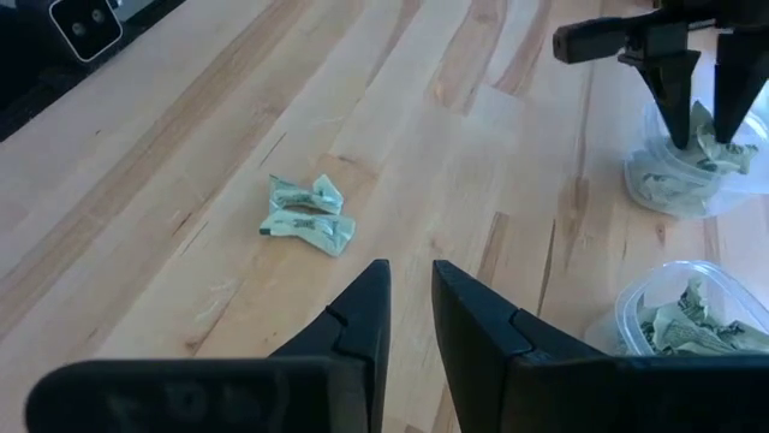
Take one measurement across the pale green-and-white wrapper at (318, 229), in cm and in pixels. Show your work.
Real size ≈ 5.2 cm
Endpoints: (270, 214), (350, 240)
Size in the image = √((350 - 270)² + (240 - 214)²) = 84 px
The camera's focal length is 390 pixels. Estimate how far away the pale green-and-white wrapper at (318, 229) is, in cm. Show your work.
Distance = focal length · real size / size in the image = 390 · 5.2 / 84 = 24.1 cm
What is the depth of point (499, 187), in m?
0.30
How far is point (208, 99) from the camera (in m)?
0.30
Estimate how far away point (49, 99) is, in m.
0.27
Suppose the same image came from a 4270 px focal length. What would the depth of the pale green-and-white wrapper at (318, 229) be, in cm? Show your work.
Distance = focal length · real size / size in the image = 4270 · 5.2 / 84 = 264.3 cm
